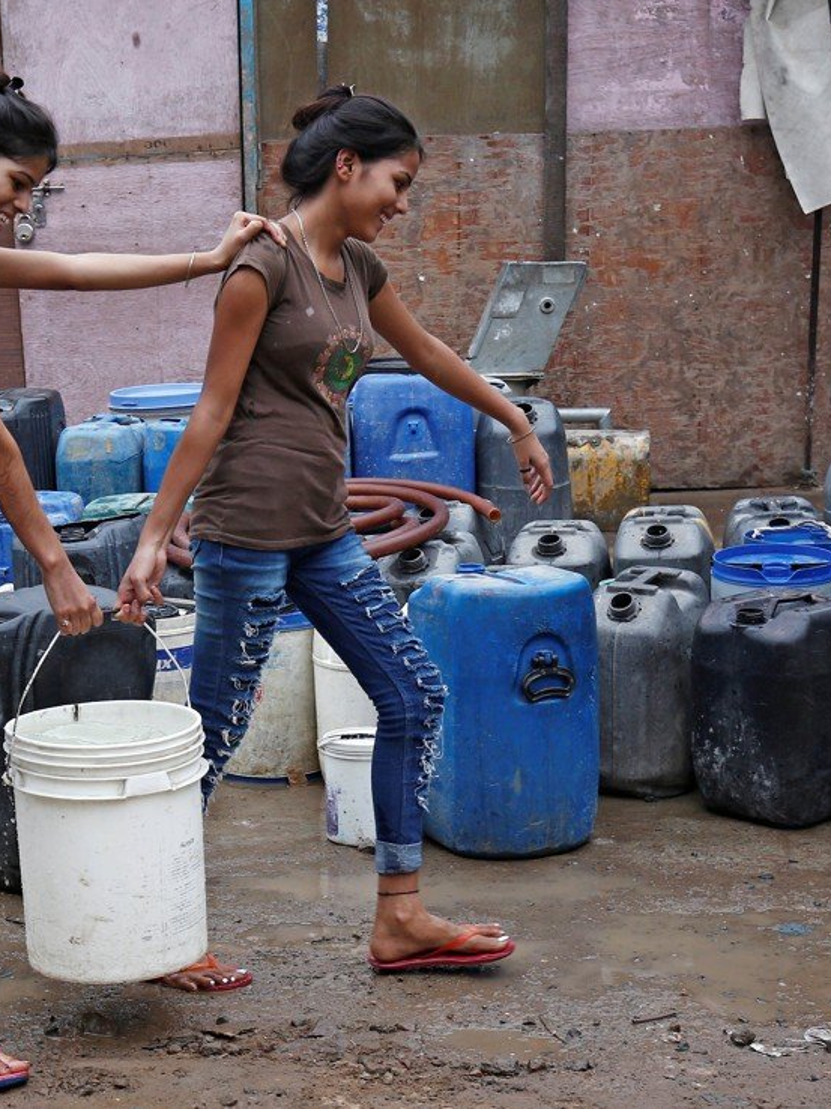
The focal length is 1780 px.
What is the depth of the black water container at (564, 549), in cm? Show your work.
Opposite edges: (510, 543), (611, 571)
True size ≈ 34.8 cm
Size in pixels = √((611 - 510)² + (571 - 543)²) = 105 px
Depth = focal length × true size / size in pixels = 1780 × 34.8 / 105 = 589.9 cm
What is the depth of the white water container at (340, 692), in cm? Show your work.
Opposite edges: (314, 630), (321, 740)
True size ≈ 33.2 cm
Size in pixels = √((321 - 314)² + (740 - 630)²) = 110 px
Depth = focal length × true size / size in pixels = 1780 × 33.2 / 110 = 537.2 cm
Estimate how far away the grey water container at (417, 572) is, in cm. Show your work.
Opposite edges: (389, 586), (453, 546)
True size ≈ 24.6 cm
Size in pixels = √((453 - 389)² + (586 - 546)²) = 75 px
Depth = focal length × true size / size in pixels = 1780 × 24.6 / 75 = 583.8 cm
